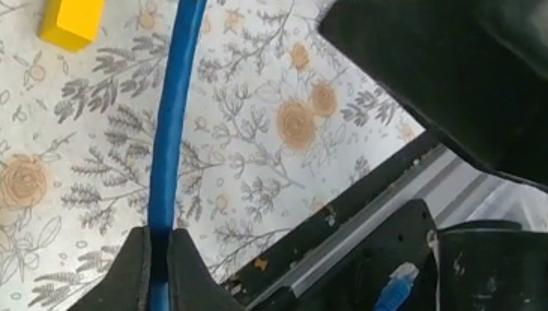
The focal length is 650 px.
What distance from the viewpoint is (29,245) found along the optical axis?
33.4 centimetres

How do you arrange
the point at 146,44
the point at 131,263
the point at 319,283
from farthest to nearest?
the point at 319,283, the point at 146,44, the point at 131,263

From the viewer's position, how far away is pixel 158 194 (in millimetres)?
142

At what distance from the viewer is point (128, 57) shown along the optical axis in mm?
399

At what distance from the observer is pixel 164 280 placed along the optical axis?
0.12m

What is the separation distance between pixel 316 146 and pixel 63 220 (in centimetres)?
21.8

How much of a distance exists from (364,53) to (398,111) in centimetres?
38.6

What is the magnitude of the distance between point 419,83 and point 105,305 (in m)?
0.14

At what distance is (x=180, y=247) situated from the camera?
0.418 feet

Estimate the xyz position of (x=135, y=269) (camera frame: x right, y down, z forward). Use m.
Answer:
(-0.024, 0.020, 0.111)

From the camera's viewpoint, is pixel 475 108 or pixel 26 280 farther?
pixel 26 280

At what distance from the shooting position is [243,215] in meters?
0.44

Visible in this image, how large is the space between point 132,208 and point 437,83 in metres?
0.22

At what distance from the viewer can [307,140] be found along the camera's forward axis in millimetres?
499

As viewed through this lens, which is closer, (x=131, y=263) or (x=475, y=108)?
(x=131, y=263)

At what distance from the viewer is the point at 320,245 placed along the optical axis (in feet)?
1.60

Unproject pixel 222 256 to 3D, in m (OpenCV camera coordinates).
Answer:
(-0.035, 0.066, 0.425)

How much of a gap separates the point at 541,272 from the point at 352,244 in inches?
5.58

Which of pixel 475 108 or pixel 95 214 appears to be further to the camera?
pixel 95 214

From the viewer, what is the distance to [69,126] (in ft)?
1.19

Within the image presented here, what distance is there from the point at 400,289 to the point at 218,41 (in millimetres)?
211

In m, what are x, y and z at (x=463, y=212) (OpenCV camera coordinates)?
(0.166, 0.051, 0.613)

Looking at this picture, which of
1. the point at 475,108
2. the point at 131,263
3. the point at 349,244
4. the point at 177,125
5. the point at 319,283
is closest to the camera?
the point at 131,263
